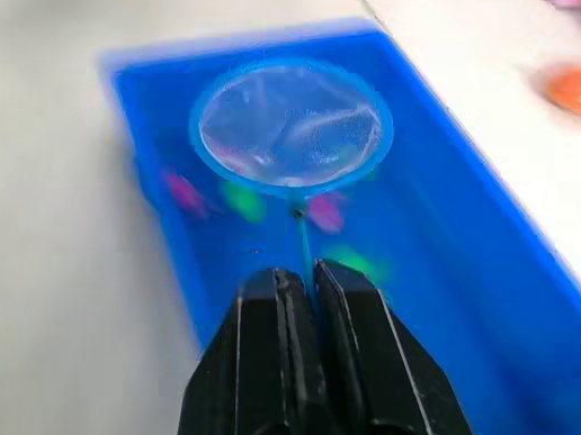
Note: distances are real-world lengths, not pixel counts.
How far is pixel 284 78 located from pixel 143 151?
89 millimetres

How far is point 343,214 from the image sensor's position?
285 mm

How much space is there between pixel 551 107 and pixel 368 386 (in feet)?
1.449

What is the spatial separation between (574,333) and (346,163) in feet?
0.484

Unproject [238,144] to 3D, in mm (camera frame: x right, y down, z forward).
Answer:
(-20, -28, 168)

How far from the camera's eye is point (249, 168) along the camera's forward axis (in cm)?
16.1

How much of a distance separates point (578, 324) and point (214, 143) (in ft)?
0.622

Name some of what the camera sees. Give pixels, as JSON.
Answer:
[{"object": "fish", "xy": [324, 209]}]

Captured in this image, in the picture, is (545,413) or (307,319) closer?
(307,319)

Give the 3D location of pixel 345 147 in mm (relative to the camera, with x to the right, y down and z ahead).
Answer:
(21, -26, 169)

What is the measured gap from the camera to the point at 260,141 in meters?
0.170

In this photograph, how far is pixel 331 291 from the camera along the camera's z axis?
7.7 centimetres

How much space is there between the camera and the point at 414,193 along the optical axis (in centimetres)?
29.0

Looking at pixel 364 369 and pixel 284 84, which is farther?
pixel 284 84

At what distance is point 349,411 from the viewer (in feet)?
0.200

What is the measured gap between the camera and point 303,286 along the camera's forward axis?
0.084 m

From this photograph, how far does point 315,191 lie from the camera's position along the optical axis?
0.516 feet
